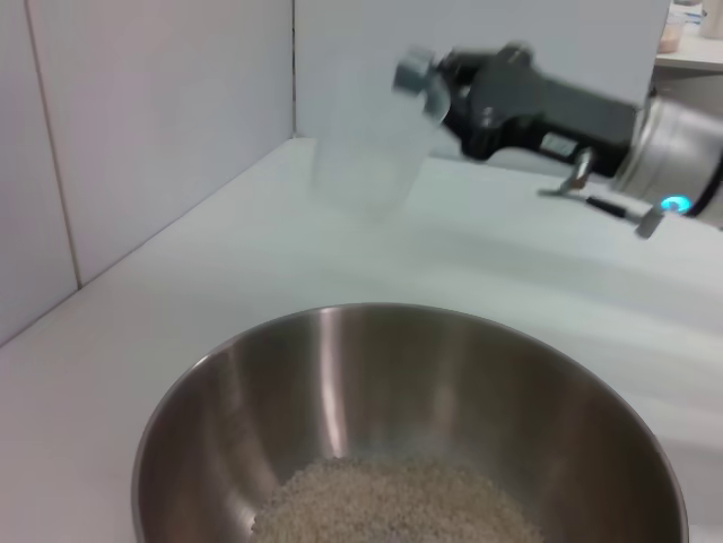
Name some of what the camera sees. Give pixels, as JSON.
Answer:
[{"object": "emptied grain cup", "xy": [373, 153]}]

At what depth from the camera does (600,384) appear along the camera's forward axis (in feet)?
1.132

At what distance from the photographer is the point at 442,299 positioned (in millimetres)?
547

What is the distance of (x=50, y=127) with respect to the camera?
0.478m

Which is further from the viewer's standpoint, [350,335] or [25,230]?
[25,230]

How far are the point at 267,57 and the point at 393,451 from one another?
19.52 inches

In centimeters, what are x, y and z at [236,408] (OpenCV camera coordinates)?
(-5.9, 6.8, 34.8)

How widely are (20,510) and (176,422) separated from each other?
12.7 cm

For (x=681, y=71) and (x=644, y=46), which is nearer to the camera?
(x=644, y=46)

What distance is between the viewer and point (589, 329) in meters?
0.519

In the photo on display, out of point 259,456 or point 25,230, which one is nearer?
point 259,456

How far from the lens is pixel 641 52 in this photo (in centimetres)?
68.9

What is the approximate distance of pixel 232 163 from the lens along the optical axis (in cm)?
72.2

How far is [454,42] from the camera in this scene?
0.741 metres

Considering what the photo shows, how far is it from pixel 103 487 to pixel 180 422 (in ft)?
0.342

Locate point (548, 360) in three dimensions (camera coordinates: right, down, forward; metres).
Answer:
(0.103, 0.045, 0.365)

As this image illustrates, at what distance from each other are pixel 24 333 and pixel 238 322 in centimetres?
15.0

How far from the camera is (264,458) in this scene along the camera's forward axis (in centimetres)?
36.3
